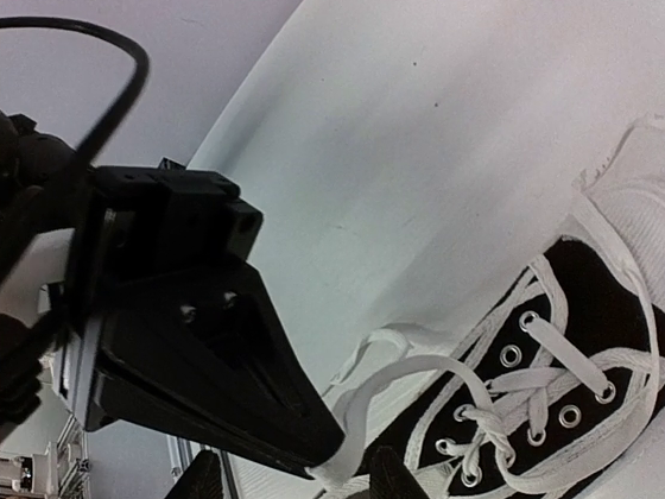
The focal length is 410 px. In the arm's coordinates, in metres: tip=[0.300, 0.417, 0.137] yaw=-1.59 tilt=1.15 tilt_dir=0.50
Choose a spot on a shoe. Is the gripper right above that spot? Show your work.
Shoe: at (555, 393)
Going straight down, the gripper lands at: (438, 449)
Error right in the picture ≈ 0.042 m
Error up in the picture ≈ 0.014 m
Picture right, in the arm's axes = (cos(yaw), sin(yaw)) = (cos(-1.59), sin(-1.59)) = (-0.019, -1.000)
Picture up, in the arm's axes = (-sin(yaw), cos(yaw)) = (1.000, -0.019)
Move = error right × picture right + error up × picture up = 0.042 × (-0.019, -1.000) + 0.014 × (1.000, -0.019) = (0.013, -0.042) m
New position = tip + move = (0.300, 0.417) + (0.013, -0.042) = (0.313, 0.375) m
Distance to move = √(0.013² + (-0.042)²) = 0.044 m
Lined up (within 0.02 m)? 0.044 ≥ 0.02, so no
